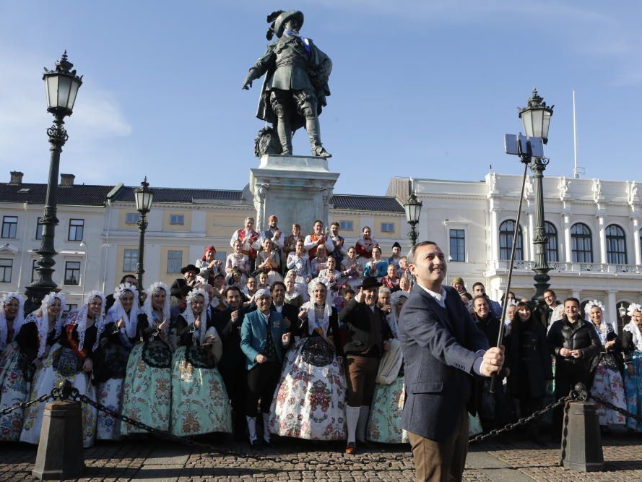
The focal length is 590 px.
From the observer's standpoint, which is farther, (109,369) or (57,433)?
(109,369)

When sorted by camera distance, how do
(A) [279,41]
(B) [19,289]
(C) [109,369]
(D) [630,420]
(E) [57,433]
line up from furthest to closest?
(B) [19,289] → (A) [279,41] → (D) [630,420] → (C) [109,369] → (E) [57,433]

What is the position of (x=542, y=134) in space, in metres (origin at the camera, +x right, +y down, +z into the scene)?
(4.30, -2.06, 11.36)

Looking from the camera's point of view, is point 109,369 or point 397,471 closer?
point 397,471

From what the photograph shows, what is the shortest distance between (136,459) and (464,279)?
136ft

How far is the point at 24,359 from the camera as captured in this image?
688 cm

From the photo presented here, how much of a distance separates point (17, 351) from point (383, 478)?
4.49 m

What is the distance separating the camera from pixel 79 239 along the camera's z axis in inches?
1746

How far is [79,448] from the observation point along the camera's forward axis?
18.1 ft

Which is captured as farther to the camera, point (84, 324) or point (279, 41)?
point (279, 41)

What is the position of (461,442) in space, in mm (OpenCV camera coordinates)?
(794, 1141, 3320)

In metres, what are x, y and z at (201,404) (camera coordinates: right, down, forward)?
(-1.35, 1.85, 6.65)

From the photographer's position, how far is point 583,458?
19.6ft

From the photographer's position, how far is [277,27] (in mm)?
13399

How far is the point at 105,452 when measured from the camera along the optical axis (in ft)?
20.9

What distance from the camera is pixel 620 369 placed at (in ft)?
27.5

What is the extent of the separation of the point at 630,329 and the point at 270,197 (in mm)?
7001

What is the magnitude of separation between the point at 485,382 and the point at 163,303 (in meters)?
4.19

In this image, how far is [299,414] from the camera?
6604 mm

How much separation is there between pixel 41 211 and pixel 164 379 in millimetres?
43851

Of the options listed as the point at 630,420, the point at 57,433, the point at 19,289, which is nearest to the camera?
the point at 57,433

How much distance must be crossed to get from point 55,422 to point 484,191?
45147 millimetres

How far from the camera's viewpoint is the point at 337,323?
7.03 metres
